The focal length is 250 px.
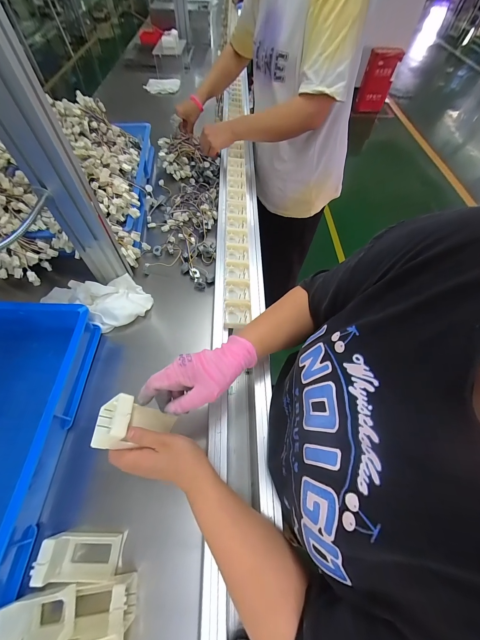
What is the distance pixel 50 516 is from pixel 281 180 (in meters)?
0.997

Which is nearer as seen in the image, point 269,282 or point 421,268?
point 421,268

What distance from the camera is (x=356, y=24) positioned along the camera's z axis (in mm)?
511

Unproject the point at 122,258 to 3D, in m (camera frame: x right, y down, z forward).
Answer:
(-0.301, -0.157, 0.643)

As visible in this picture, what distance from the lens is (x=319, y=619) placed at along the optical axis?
8.26 inches

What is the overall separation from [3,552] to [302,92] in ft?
3.524

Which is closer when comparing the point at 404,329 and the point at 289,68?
the point at 404,329

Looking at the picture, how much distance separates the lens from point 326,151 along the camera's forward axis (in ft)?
2.566

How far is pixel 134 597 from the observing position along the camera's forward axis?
38.8cm

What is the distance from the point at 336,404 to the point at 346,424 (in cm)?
2.0

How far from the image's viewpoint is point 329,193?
91.3 centimetres

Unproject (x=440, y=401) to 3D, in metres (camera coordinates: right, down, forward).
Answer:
(0.141, 0.057, 0.181)

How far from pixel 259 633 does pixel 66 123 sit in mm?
1220

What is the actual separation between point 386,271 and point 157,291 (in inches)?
23.49

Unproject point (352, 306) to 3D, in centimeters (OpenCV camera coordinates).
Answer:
(12.3, -1.5, 27.7)

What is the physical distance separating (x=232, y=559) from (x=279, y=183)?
35.89 inches

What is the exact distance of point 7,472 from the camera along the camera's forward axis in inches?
19.17

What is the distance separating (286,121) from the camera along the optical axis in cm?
63.2

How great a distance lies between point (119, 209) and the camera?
2.193ft

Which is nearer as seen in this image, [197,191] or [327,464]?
[327,464]

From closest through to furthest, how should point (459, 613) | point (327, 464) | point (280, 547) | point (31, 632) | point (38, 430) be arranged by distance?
point (459, 613), point (327, 464), point (280, 547), point (31, 632), point (38, 430)

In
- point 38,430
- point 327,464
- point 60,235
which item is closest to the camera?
point 327,464

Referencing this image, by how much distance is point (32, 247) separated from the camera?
63.2 cm
